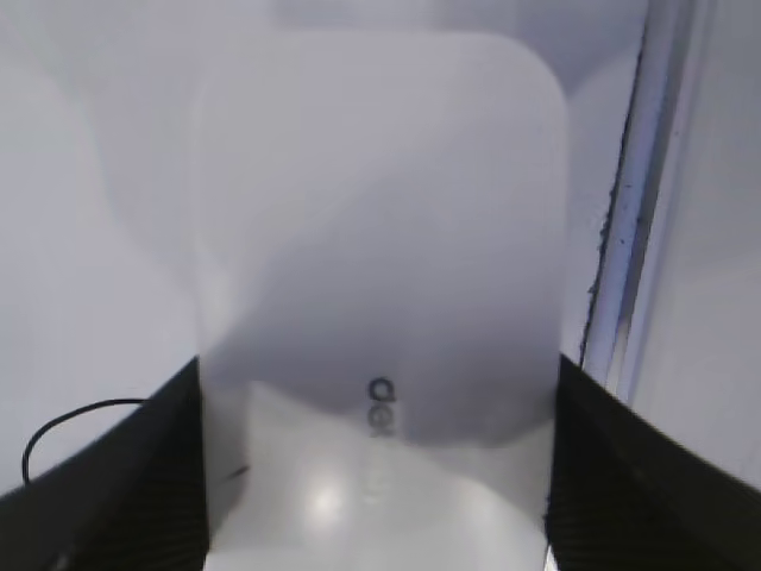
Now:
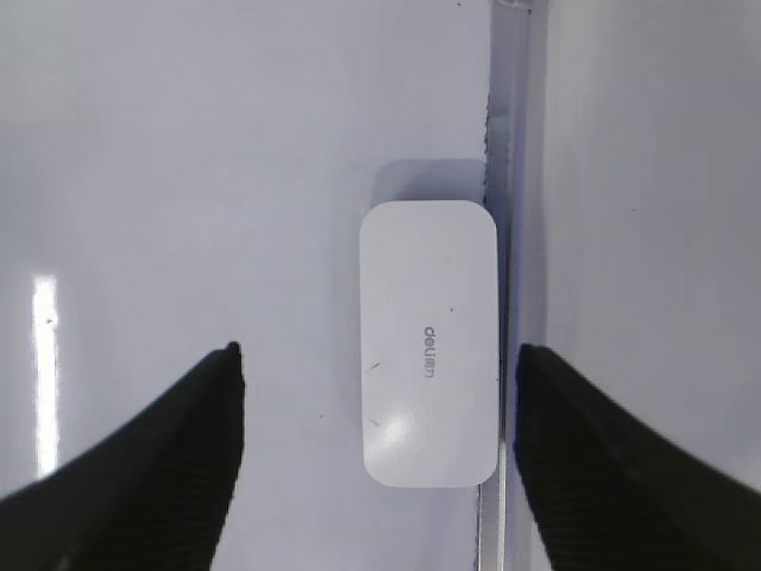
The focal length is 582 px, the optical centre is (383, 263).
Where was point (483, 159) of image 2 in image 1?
out of view
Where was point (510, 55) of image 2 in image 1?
out of view
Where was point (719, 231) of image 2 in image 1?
out of view
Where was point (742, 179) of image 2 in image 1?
out of view
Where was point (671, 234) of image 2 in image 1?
out of view
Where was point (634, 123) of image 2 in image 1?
out of view
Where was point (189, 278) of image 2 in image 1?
[171, 22]
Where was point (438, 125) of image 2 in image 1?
out of view
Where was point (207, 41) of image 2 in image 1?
out of view
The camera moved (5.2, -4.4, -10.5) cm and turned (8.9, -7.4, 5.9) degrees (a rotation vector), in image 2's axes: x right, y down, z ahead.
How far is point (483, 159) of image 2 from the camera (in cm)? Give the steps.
In image 1: out of view, so can't triangulate
Estimated depth ≈ 27.9 cm
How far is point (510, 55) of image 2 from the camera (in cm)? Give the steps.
In image 1: out of view, so can't triangulate
Estimated depth ≈ 27.5 cm
